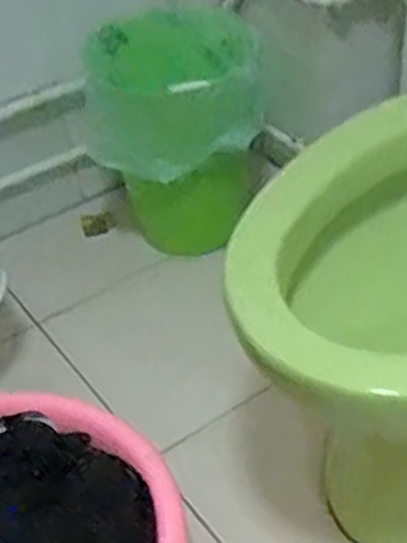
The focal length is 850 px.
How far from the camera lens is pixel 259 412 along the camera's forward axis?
0.986 m

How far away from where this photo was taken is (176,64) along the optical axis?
1.239 metres

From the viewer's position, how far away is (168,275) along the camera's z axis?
1250 millimetres

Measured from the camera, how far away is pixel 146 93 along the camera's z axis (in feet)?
4.140

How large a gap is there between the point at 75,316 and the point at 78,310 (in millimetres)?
10

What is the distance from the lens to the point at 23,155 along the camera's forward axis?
1.313m

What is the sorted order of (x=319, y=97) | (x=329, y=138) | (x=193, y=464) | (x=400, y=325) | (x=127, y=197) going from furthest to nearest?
(x=127, y=197)
(x=319, y=97)
(x=193, y=464)
(x=400, y=325)
(x=329, y=138)

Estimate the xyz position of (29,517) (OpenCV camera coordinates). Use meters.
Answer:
(-0.159, 0.228, 0.790)

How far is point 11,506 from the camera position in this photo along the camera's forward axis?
0.791 meters

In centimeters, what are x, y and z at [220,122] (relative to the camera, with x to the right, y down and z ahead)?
(2.4, -19.9, 115.4)

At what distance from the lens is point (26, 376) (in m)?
1.198

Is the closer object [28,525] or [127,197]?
[28,525]

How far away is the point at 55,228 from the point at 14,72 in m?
0.263

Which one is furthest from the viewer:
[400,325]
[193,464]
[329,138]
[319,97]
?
[319,97]

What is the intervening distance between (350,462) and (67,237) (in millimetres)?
681

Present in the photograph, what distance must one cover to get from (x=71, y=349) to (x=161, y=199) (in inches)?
11.47

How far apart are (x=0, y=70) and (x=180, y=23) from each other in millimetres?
256

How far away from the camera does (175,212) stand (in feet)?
4.453

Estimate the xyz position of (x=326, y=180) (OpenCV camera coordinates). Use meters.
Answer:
(0.112, -0.082, 0.765)

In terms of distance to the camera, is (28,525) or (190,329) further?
(190,329)

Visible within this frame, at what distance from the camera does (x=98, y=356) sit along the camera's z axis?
120.8 centimetres

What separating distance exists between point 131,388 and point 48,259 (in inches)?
12.28
